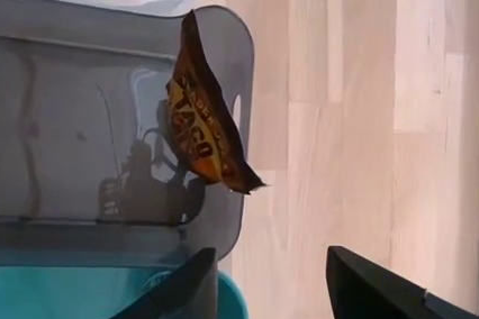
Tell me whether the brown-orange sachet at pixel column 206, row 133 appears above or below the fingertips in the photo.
In the photo, the brown-orange sachet at pixel column 206, row 133 is above the fingertips.
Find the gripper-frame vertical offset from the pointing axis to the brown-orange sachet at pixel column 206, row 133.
In the gripper's frame, the vertical correction needed to align with the brown-orange sachet at pixel column 206, row 133 is 26mm up.
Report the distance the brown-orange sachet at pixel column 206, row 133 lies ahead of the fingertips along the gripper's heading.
The along-axis distance from the fingertips to the brown-orange sachet at pixel column 206, row 133 works out to 79mm.
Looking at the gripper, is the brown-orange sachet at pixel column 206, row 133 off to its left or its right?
Compared with the jaws, the brown-orange sachet at pixel column 206, row 133 is off to the left.
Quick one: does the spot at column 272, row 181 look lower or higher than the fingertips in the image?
The spot at column 272, row 181 is higher in the image.
